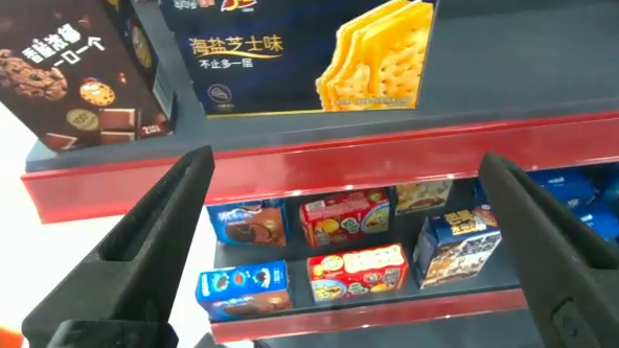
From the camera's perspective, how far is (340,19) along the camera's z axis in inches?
7.91

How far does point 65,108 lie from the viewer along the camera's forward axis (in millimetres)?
222

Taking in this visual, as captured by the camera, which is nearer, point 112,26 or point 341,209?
point 112,26

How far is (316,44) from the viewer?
0.700 feet

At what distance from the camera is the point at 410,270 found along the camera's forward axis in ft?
1.849

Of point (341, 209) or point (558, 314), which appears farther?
point (341, 209)

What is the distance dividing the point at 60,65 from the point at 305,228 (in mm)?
422

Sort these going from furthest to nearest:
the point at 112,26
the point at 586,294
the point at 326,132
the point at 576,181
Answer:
the point at 576,181, the point at 326,132, the point at 112,26, the point at 586,294

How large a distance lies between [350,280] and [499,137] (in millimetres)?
331

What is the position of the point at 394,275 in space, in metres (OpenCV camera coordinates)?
(0.130, 0.154, 0.513)

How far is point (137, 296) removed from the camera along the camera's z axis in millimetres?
78

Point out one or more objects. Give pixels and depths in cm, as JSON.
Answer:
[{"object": "cracker box", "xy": [297, 51], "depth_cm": 21.8}, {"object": "shelf", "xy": [404, 145], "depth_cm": 24.2}]

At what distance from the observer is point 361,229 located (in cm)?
59.5

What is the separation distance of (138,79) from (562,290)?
23.4 centimetres

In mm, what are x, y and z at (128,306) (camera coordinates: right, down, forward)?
(-39, 29, 74)

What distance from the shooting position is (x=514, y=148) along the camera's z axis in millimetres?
246

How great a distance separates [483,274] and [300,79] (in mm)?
491

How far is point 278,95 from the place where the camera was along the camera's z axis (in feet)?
0.800
